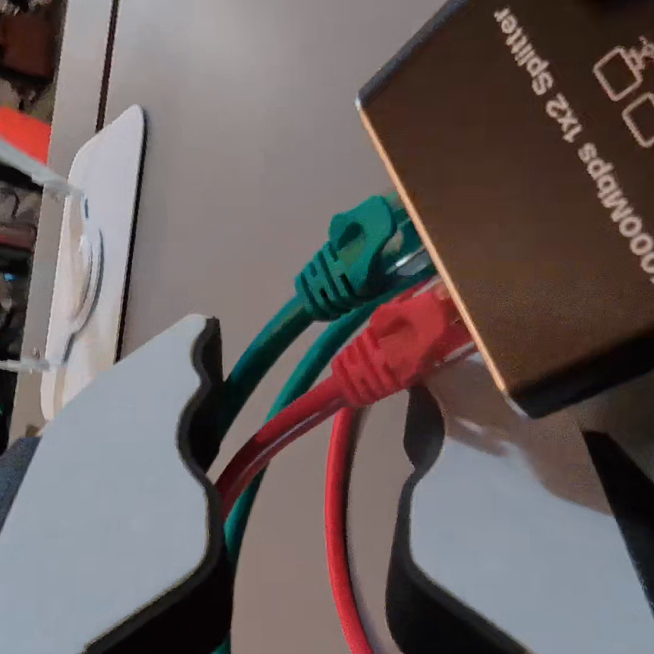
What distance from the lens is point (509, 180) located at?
0.075 meters

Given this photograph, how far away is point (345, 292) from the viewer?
10.1 centimetres

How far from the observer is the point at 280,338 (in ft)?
0.370

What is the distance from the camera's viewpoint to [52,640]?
62 millimetres

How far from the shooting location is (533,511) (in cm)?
7.9

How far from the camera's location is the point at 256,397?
0.833 ft

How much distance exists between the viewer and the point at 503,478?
0.277ft

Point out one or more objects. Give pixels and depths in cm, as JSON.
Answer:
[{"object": "red plug", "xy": [396, 356], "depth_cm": 9.2}, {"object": "green plug", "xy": [341, 254], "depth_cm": 10.3}]
